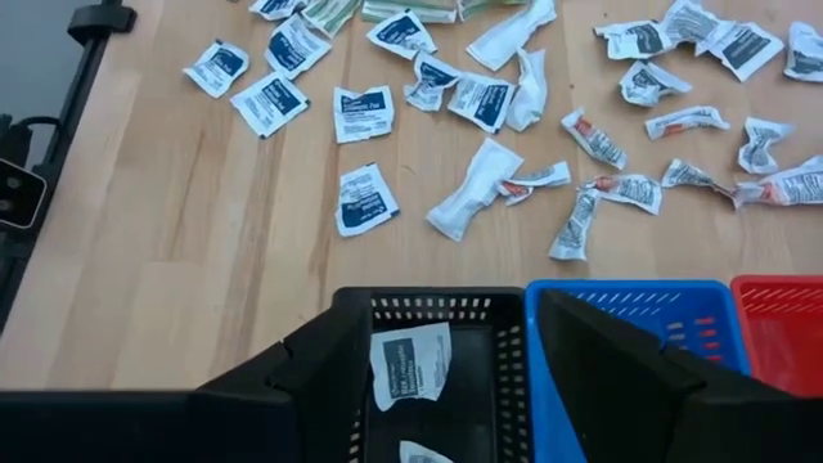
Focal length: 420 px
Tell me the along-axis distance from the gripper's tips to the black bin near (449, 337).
About 0.136m along the axis.

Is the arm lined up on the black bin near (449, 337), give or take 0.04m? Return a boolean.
false

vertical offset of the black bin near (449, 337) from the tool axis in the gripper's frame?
Move the gripper 0.103m down.

